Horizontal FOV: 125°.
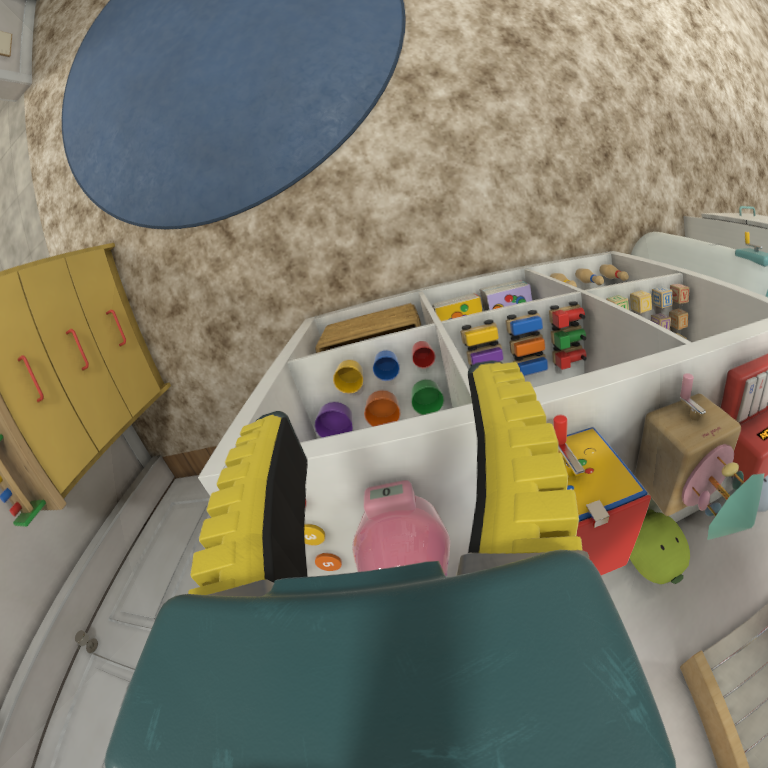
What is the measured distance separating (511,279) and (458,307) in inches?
8.52

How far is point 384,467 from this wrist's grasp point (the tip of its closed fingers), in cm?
28.4

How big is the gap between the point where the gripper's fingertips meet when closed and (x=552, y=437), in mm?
73

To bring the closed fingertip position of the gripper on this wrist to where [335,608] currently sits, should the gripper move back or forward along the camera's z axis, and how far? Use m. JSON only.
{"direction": "back", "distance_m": 0.096}

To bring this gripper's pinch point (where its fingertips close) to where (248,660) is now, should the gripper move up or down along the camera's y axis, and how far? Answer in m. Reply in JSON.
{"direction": "down", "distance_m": 0.024}

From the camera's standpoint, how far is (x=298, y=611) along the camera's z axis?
44 millimetres

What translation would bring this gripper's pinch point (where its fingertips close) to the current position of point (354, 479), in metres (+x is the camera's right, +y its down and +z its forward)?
(-0.035, 0.101, 0.279)

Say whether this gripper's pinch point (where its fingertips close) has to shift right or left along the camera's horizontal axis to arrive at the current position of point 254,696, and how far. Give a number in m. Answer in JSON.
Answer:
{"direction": "left", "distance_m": 0.016}

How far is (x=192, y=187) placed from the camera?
910mm

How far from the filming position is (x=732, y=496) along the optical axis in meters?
0.23

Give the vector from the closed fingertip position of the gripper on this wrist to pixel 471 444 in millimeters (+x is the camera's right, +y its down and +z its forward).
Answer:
(103, 55, 258)

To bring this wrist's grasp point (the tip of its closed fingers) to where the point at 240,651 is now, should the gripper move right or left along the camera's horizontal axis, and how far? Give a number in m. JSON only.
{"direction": "left", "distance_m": 0.020}

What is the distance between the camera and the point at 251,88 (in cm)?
77.4

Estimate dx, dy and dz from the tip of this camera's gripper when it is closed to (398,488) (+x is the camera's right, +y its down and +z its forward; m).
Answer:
(0.018, 0.108, 0.263)

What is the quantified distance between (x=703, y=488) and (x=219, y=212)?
1343 millimetres

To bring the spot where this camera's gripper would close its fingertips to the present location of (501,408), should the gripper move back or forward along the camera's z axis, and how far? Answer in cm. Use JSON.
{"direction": "back", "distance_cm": 4.0}

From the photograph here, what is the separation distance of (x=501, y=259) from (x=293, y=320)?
2.338 ft

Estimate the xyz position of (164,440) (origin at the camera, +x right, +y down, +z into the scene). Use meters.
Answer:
(-0.984, 0.253, 1.349)

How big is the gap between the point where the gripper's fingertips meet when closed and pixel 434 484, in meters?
0.31

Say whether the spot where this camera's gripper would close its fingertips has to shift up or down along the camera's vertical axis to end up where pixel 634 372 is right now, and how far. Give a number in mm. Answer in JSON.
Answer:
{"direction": "up", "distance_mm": 30}
